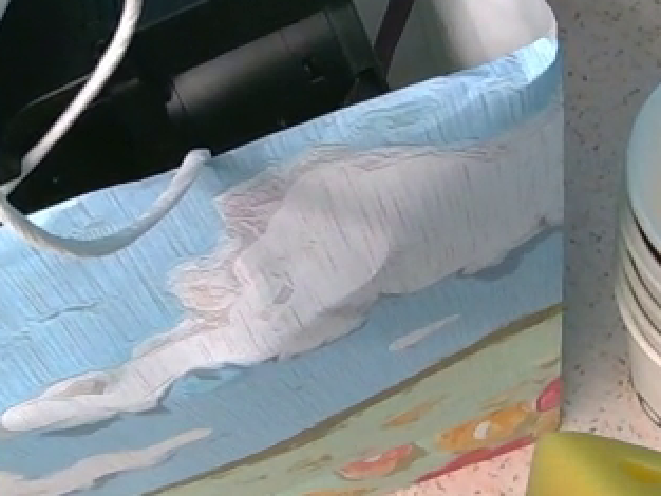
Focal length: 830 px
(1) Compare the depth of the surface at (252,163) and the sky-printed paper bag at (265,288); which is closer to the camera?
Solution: The surface at (252,163)
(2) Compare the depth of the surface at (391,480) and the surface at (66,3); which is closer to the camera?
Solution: The surface at (66,3)
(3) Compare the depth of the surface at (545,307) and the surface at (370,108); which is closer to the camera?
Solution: The surface at (370,108)
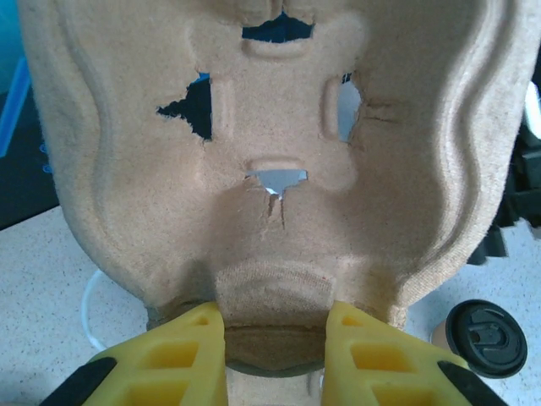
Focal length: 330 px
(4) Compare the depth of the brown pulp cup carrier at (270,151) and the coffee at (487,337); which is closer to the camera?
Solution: The brown pulp cup carrier
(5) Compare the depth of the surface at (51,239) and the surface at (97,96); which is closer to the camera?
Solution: The surface at (97,96)
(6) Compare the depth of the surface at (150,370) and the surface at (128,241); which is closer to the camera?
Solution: The surface at (150,370)
